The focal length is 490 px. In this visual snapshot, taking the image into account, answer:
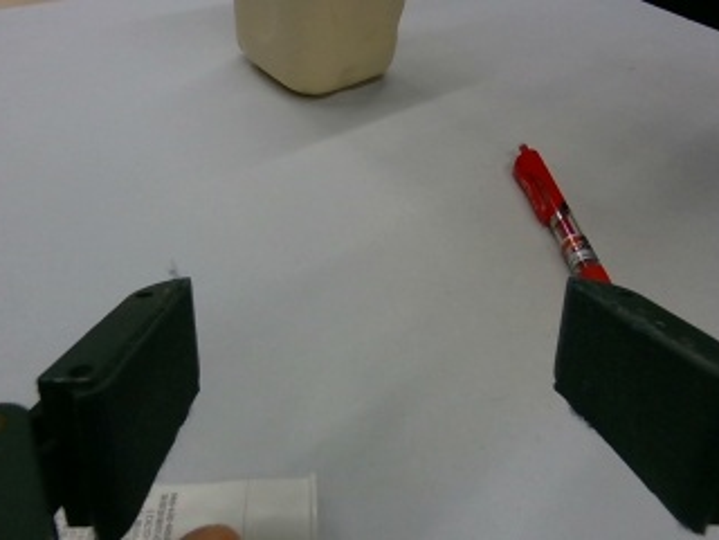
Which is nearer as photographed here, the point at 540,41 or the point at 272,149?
the point at 272,149

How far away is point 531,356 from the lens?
0.19 m

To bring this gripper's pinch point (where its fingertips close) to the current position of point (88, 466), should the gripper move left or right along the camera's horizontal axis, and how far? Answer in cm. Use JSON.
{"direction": "left", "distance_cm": 4.1}

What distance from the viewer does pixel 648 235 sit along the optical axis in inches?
9.95

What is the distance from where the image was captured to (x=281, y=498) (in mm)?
123

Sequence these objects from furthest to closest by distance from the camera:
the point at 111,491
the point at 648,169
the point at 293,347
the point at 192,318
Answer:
the point at 648,169, the point at 293,347, the point at 192,318, the point at 111,491

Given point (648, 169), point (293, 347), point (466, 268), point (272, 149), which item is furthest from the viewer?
point (648, 169)

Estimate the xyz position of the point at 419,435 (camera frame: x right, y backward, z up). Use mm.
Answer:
(20, -164, -55)

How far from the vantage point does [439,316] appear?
20.0cm

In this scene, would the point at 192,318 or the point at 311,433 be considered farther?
the point at 311,433

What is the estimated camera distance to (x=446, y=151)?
0.919ft

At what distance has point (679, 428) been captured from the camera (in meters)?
0.07

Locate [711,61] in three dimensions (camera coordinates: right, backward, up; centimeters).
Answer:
(29.7, -42.2, 17.6)

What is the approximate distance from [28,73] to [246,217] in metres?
0.18

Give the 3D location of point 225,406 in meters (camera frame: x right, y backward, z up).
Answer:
(-0.045, -0.161, -0.046)

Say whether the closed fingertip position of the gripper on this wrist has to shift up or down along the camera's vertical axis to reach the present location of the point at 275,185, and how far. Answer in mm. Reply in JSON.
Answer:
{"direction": "up", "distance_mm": 49}

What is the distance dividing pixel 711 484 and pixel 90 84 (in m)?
0.33

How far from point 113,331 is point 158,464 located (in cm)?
2.3

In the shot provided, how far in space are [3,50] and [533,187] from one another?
32.9cm

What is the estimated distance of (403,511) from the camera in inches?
5.80

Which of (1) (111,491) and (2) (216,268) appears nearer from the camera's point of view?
(1) (111,491)

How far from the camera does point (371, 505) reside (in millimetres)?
147

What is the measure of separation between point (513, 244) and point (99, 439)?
0.20 metres

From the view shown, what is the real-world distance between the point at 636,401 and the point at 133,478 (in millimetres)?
80

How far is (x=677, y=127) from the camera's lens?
33.6 centimetres

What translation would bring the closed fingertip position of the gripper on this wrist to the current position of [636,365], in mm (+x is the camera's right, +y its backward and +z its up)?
(40, 34, -8)

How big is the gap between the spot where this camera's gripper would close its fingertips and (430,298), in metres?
0.10
